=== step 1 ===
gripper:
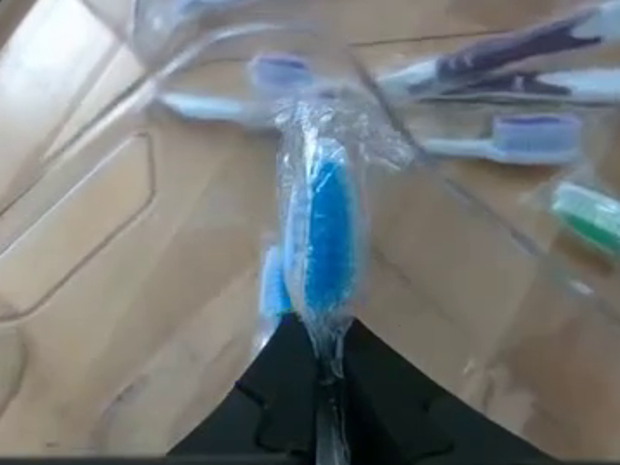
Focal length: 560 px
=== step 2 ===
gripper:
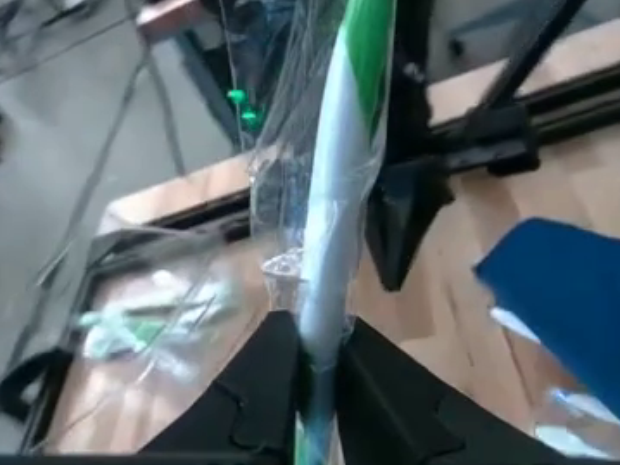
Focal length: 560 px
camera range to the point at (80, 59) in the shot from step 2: 450.4 centimetres
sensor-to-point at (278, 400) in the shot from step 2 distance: 7.1 centimetres
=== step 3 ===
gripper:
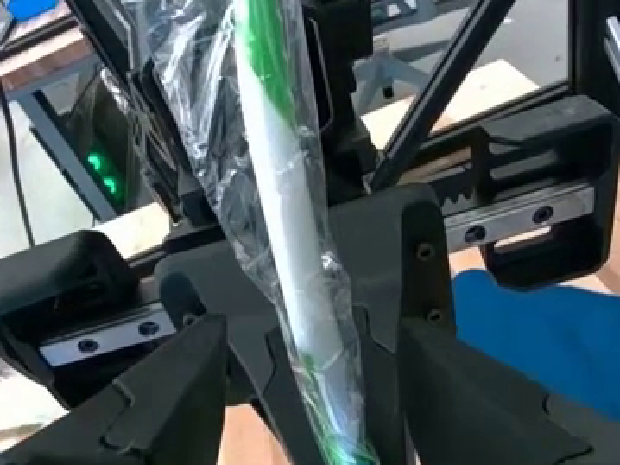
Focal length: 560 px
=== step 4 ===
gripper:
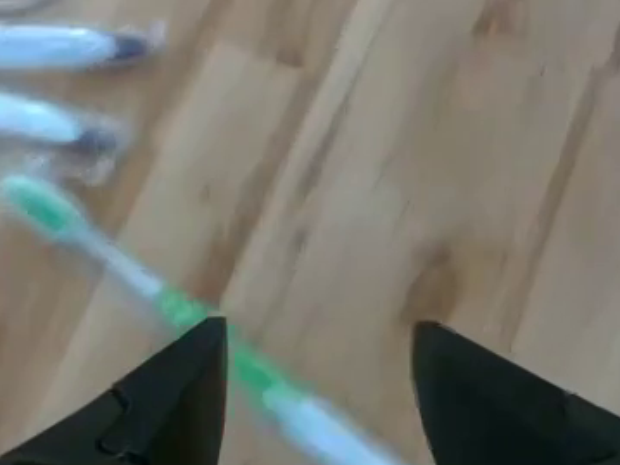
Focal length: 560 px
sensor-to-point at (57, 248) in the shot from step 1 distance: 24.6 centimetres
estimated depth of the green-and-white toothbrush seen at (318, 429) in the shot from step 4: 18.1 centimetres
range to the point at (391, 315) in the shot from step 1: 20.8 centimetres
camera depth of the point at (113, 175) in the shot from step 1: 25.5 centimetres
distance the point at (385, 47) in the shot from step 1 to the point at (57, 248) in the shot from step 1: 17.1 centimetres
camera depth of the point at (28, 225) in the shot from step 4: 19.8 centimetres
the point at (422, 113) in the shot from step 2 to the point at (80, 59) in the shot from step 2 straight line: 475.9 centimetres
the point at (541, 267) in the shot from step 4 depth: 20.1 centimetres
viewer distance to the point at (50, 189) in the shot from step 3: 263.0 centimetres
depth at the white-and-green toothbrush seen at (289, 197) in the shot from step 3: 9.6 centimetres
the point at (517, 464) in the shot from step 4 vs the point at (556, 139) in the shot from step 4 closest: The point at (517, 464) in the shot from step 4
